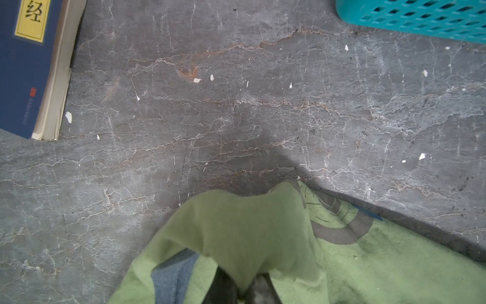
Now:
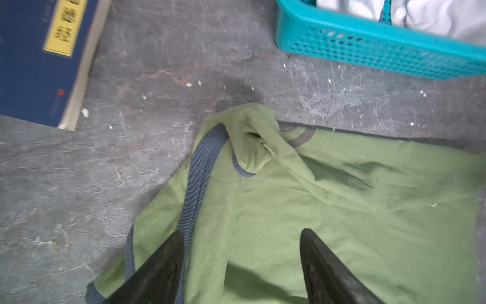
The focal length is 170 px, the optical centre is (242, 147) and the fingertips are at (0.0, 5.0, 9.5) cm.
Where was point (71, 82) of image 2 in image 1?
[44, 79]
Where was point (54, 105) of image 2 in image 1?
[26, 109]
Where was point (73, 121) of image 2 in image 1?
[55, 128]
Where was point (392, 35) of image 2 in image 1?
out of view
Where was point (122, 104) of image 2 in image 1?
[111, 107]
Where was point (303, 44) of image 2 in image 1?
[389, 10]
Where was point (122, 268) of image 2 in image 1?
out of view
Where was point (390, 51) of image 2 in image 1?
out of view
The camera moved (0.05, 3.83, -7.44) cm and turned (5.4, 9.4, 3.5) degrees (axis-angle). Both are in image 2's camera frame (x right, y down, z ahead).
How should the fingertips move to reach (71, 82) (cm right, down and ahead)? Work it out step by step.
In image 1: (44, 79)
Lens distortion: small
Without the rotation = (44, 79) rotated by (-5.4, -9.4, -3.5) degrees = (-33, 98)
Disparity in x = -33 - 71 = -104 px
Pixels from centre = -33 - 242 = -275 px
Depth = (focal length * move right - pixels from centre * move ahead) / disparity = (170 * 0.05 - (-275) * (-7.44)) / (-104) = (8.5 - 2046) / (-104) = -2037.5 / (-104) = 19.6 cm
Right of the camera ~ -19.8 cm
Down from the camera ~ -7.0 cm
From the fingertips = (right, down, depth) - fingertips = (-19.8, -7.0, 19.6) - (0.0, 5.0, 9.5) = (-19.8, -12.0, 10.1) cm
Is that point where the fingertips would close? no
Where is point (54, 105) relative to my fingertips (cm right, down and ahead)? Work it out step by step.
In image 1: (26, 109)
Lens distortion: small
Without the rotation = (26, 109) rotated by (-5.4, -9.4, -3.5) degrees = (-65, 135)
Disparity in x = -65 - 54 = -119 px
Pixels from centre = -65 - 242 = -307 px
Depth = (focal length * move right - pixels from centre * move ahead) / disparity = (170 * 0.05 - (-307) * (-7.44)) / (-119) = (8.5 - 2284.08) / (-119) = -2275.58 / (-119) = 19.1 cm
Right of the camera ~ -21.2 cm
Down from the camera ~ -4.4 cm
From the fingertips = (right, down, depth) - fingertips = (-21.2, -4.4, 19.1) - (0.0, 5.0, 9.5) = (-21.2, -9.4, 9.6) cm
Is that point where the fingertips would close? no
